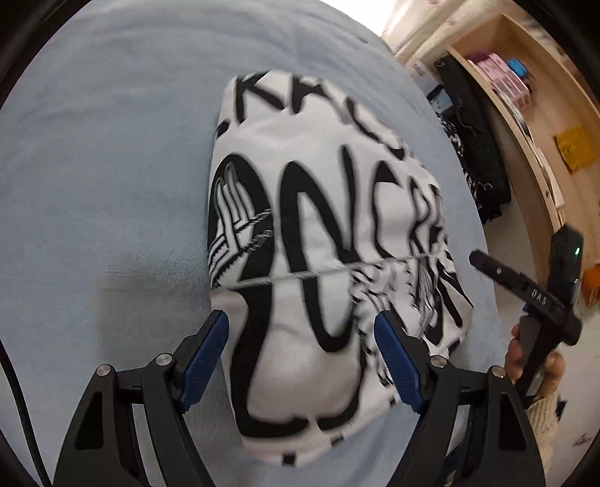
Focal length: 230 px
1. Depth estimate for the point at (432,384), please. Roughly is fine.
6 cm
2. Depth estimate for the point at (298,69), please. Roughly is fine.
33 cm
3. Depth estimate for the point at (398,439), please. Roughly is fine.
19 cm
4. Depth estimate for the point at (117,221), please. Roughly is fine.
16 cm
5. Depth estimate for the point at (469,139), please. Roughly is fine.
80 cm
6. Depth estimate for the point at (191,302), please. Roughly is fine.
18 cm
